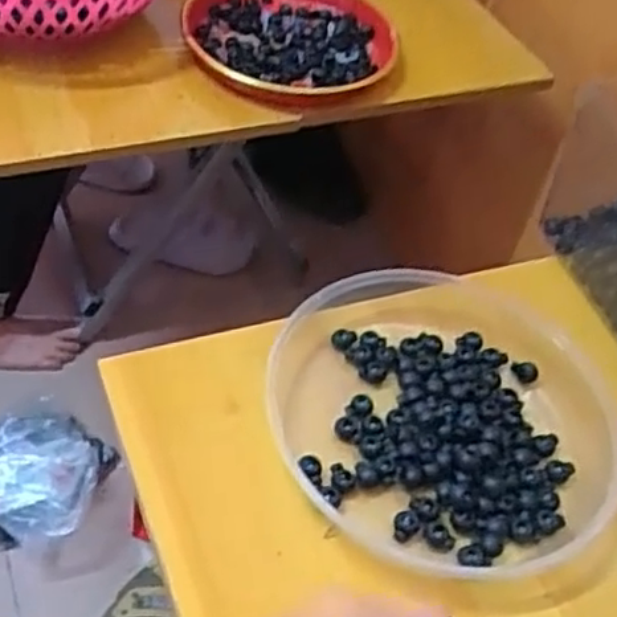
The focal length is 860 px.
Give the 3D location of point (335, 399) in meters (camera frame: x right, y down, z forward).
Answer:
(0.018, 0.063, 0.611)

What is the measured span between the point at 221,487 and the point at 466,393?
0.183m

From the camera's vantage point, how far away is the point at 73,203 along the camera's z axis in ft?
4.595

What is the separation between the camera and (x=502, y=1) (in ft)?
3.833

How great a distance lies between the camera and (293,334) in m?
0.615

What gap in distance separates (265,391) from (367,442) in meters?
0.076

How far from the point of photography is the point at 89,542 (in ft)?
3.376

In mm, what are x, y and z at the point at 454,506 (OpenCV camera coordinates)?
(90, 123, 556)

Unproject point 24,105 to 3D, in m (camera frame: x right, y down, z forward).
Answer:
(-0.263, -0.189, 0.765)

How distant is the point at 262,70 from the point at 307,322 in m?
0.328

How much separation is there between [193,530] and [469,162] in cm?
96.3

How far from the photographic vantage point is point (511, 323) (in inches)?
26.03

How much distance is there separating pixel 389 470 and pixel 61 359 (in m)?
0.749

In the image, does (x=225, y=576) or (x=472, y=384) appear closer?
(x=225, y=576)

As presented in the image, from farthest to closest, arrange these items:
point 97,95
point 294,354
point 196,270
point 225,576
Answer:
point 196,270
point 97,95
point 294,354
point 225,576

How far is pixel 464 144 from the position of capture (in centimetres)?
137.7

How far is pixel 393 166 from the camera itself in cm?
144.0

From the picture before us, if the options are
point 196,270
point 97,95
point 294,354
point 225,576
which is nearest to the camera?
point 225,576

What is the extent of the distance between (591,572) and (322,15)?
24.45 inches

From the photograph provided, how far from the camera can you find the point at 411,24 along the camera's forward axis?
105.1 cm

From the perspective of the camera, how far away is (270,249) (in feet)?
4.428

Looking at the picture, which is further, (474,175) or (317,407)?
(474,175)

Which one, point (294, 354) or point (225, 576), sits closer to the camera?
point (225, 576)
